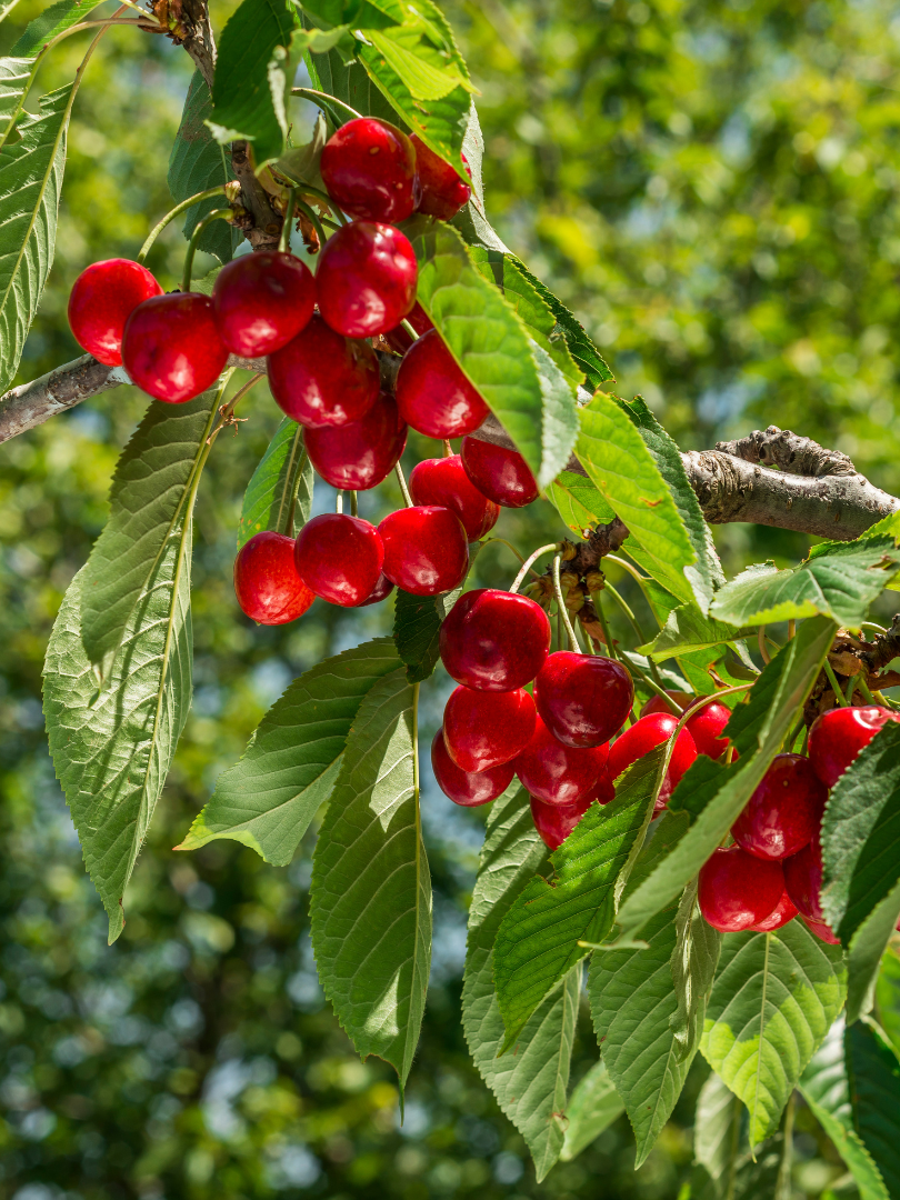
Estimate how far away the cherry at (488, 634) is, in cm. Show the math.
Edges: (438, 640), (550, 640)
Real size ≈ 2.8 cm
Size in pixels = 550 - 438 = 112 px
Focal length ≈ 4620 px
Distance = focal length * real size / size in pixels = 4620 * 2.8 / 112 = 115.5 cm
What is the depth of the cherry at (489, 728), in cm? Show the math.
Edges: (442, 728), (535, 728)
Real size ≈ 2.3 cm
Size in pixels = 535 - 442 = 93 px
Distance = focal length * real size / size in pixels = 4620 * 2.3 / 93 = 114.3 cm
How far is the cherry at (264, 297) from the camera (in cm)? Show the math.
Edges: (264, 250), (264, 356)
Real size ≈ 2.5 cm
Size in pixels = 356 - 250 = 106 px
Distance = focal length * real size / size in pixels = 4620 * 2.5 / 106 = 109.0 cm
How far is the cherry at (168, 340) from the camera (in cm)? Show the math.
Edges: (175, 292), (175, 403)
Real size ≈ 2.7 cm
Size in pixels = 403 - 292 = 111 px
Distance = focal length * real size / size in pixels = 4620 * 2.7 / 111 = 112.4 cm
